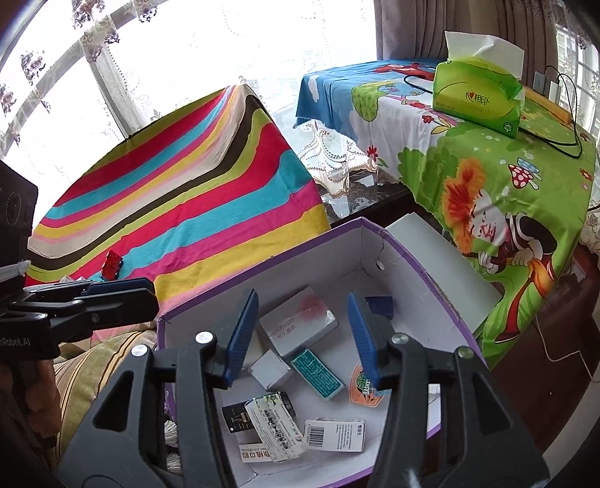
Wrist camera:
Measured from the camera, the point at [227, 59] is 0.527 m away.
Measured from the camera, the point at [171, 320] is 0.246 m away.
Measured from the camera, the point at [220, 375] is 0.062 m away.
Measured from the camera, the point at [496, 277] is 0.217 m away.
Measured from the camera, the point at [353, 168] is 1.032 m away.
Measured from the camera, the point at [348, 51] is 0.585 m away.
